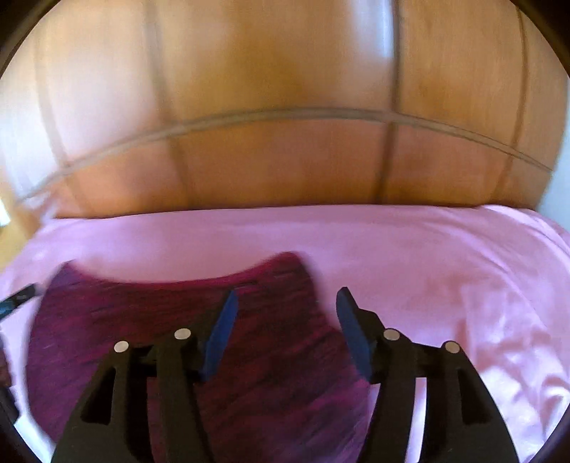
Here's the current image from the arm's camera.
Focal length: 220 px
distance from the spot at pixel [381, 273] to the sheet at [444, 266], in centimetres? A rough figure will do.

About 10 centimetres

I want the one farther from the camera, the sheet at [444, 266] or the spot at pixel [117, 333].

The sheet at [444, 266]

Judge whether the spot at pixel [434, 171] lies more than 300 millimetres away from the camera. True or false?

True

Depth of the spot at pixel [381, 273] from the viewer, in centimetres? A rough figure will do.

About 26 centimetres

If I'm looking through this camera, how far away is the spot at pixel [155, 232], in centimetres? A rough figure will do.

About 36 centimetres

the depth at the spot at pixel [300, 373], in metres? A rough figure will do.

About 0.17 metres

